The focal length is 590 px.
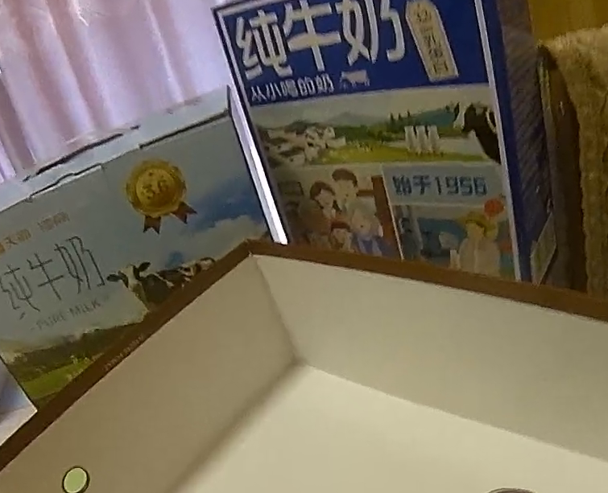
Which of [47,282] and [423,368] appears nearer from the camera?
[423,368]

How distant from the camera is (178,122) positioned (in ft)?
1.53

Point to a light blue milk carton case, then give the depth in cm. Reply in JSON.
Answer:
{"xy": [88, 273], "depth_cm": 48.4}

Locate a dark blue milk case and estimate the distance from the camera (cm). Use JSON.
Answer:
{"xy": [386, 112], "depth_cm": 43.9}

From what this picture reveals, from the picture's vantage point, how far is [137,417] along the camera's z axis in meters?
0.38

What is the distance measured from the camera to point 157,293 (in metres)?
0.50

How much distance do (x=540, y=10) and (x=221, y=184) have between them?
0.32 m

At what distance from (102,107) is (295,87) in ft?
3.46

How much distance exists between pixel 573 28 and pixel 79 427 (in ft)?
1.70

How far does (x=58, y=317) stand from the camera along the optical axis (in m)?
0.50

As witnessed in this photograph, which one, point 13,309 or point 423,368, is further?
point 13,309

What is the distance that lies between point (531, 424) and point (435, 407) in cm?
7.6

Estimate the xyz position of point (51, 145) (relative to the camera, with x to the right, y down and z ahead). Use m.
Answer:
(-0.628, -0.278, 1.410)

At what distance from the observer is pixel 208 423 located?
1.400 feet

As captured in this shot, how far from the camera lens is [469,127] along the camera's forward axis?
1.343 feet

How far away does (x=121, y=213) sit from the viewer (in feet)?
1.53

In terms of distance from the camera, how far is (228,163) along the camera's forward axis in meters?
0.46

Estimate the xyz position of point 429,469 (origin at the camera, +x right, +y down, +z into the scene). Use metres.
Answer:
(0.078, 0.138, 0.351)
